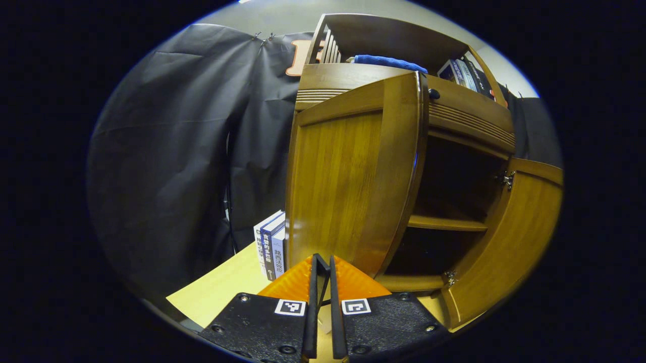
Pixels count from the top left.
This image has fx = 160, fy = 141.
Q: Identify the one closer to the camera: the spot at pixel x=249, y=119 or the spot at pixel x=399, y=100.
A: the spot at pixel x=399, y=100
Q: Farther one, the spot at pixel x=442, y=190 or the spot at pixel x=208, y=239?
A: the spot at pixel x=208, y=239
Q: Please compare the spot at pixel x=274, y=228 and the spot at pixel x=195, y=249 and say which is nearer to the camera.
A: the spot at pixel x=274, y=228
Q: Measure the straight-line distance from the spot at pixel x=195, y=249 to the spot at pixel x=249, y=119. I need it in inches. No need to be exact. Don't use digits.
A: twenty-nine inches
Q: How far into the scene is the spot at pixel x=322, y=94, counting from the camera? I need it in inches. No need to be exact. Don't use digits.
A: eleven inches
Q: In three-dimensional space, how far apart are the spot at pixel x=274, y=228 and the spot at pixel x=442, y=190? I need it in inches. No need to be exact. Don't use digits.
A: twenty-four inches
